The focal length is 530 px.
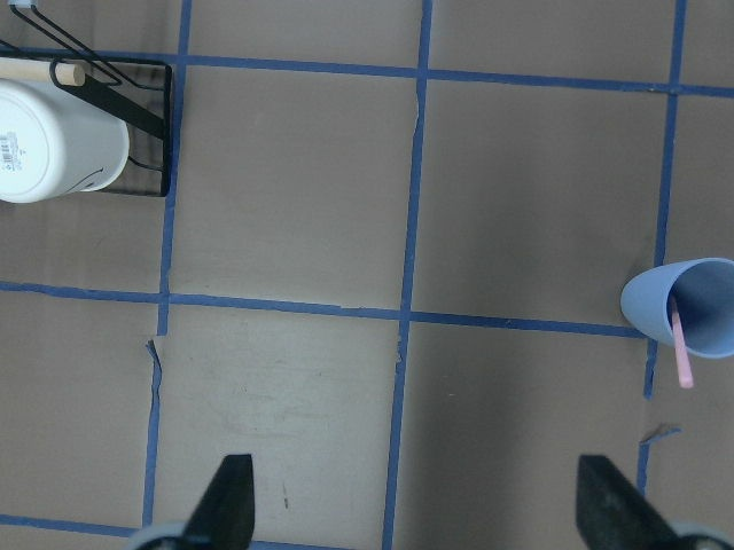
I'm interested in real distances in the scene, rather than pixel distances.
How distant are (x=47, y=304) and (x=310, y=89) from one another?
13.37 inches

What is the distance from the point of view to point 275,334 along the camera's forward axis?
20.71 inches

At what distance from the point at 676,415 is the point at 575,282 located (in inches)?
6.35

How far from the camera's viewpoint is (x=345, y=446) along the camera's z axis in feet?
1.72

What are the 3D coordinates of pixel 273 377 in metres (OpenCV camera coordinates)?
(-0.095, 0.099, 0.526)

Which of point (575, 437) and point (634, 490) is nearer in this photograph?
point (634, 490)

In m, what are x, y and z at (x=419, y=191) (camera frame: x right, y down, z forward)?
(0.048, -0.084, 0.521)

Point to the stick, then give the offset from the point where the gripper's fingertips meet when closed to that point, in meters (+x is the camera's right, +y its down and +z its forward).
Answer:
(681, 354), offset (0.230, 0.003, 0.252)

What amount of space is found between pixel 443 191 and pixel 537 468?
285mm

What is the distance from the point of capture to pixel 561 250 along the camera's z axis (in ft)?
1.70

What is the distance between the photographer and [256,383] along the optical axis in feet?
1.73

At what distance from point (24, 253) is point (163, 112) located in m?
0.20

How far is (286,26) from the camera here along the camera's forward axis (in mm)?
525

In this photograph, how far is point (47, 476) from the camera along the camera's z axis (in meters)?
0.53

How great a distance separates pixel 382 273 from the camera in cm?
52.3

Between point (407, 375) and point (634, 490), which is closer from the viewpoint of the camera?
point (634, 490)

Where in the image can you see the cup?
(681, 306)

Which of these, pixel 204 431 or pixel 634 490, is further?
pixel 204 431

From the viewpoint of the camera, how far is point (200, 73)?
0.53 m
